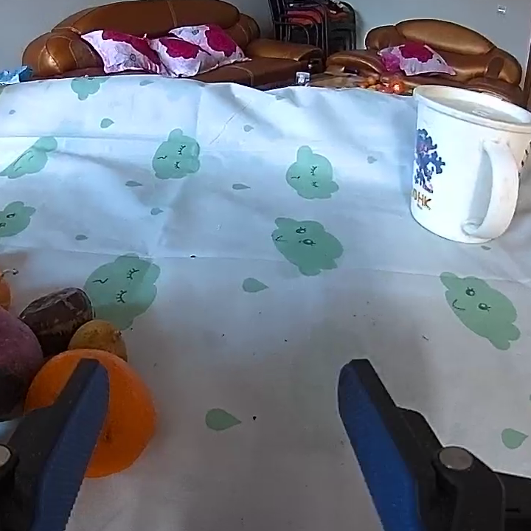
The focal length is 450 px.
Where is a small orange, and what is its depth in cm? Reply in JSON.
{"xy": [127, 428], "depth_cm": 14.3}
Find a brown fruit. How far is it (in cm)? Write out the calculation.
Pixel: (99, 335)
Edges: (75, 332), (124, 342)
Apparent size = √((124 − 75)² + (342 − 332)²) = 50 px
Real size ≈ 2.1 cm
Distance = focal length × real size / apparent size = 450 × 2.1 / 50 = 18.9 cm
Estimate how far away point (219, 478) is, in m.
0.152
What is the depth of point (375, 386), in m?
0.103
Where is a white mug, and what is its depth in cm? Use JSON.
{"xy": [476, 139], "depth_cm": 25.2}
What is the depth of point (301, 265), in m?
0.267
